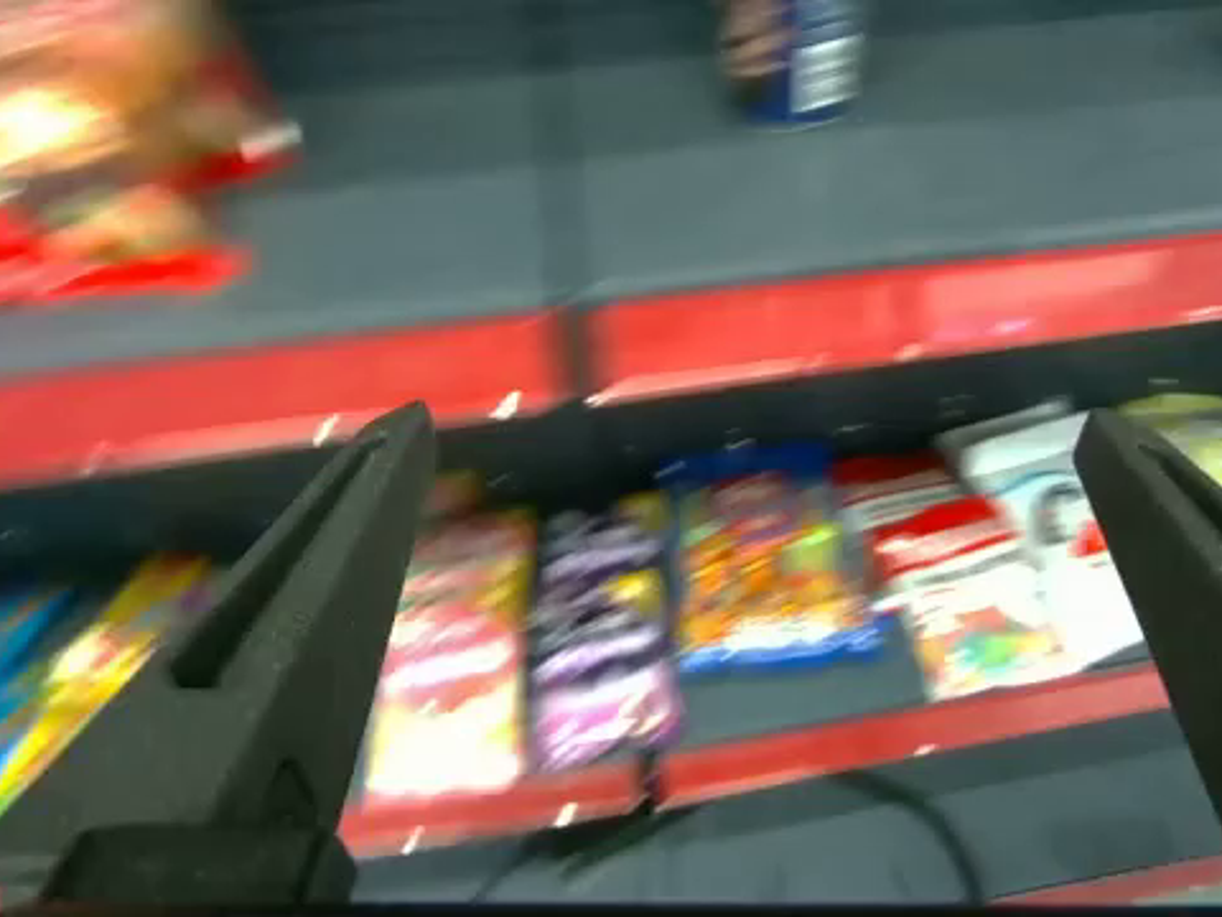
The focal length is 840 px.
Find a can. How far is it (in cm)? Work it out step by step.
Pixel: (793, 39)
Opposite edges: (724, 63), (859, 63)
Size in pixels = 859 - 724 = 135 px
Actual size ≈ 7.4 cm
Depth = focal length · actual size / size in pixels = 840 · 7.4 / 135 = 46.0 cm
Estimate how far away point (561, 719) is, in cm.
63.5
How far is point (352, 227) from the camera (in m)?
0.405
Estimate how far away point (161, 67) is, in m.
0.391
